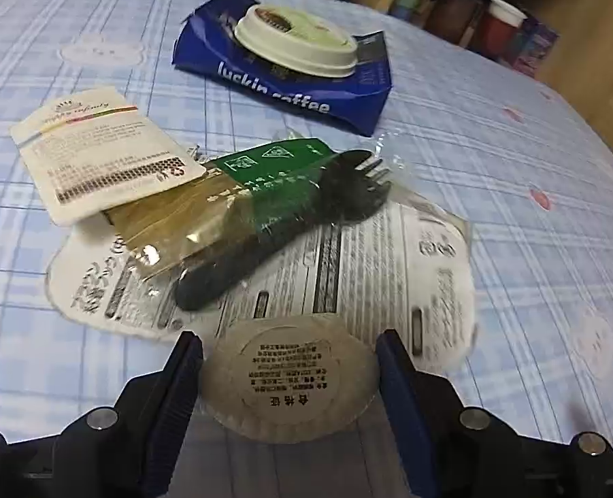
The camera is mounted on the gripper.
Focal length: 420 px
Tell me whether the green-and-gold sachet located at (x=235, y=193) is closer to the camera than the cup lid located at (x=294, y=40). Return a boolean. True
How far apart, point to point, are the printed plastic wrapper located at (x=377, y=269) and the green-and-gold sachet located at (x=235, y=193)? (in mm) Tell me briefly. Estimated: 63 millimetres.
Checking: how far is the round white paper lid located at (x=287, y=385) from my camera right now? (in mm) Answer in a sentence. It's roughly 111 millimetres from the lens.
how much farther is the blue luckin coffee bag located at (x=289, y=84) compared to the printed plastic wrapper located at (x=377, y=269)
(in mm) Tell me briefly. 91 millimetres more distance.
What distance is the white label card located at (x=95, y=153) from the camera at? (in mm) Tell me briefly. 164 millimetres, roughly.
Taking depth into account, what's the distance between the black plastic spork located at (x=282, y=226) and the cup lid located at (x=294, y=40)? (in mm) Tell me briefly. Approximately 147 millimetres.
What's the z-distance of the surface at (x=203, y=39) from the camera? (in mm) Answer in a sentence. It's about 238 millimetres away.
